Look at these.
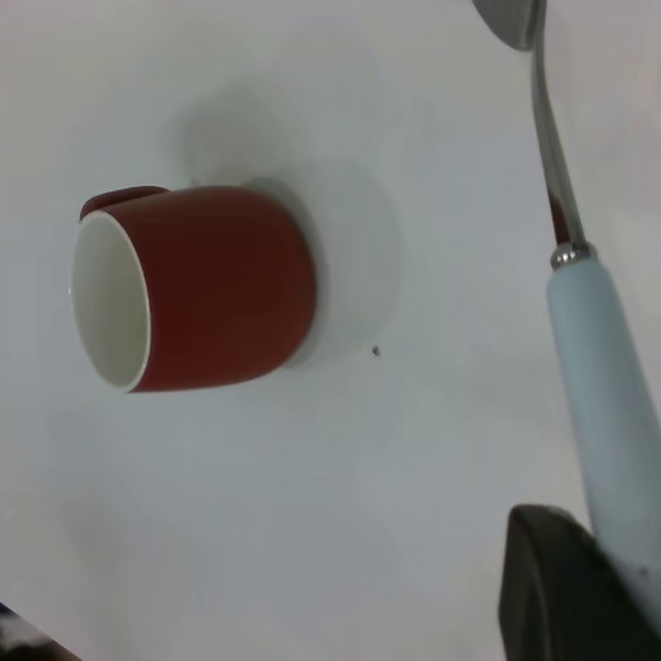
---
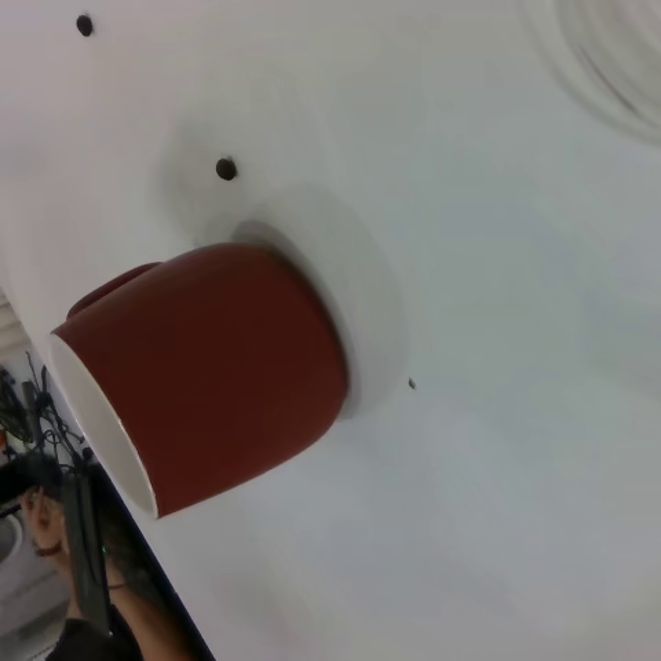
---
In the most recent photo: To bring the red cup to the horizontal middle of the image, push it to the right.
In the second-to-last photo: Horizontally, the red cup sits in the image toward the left.
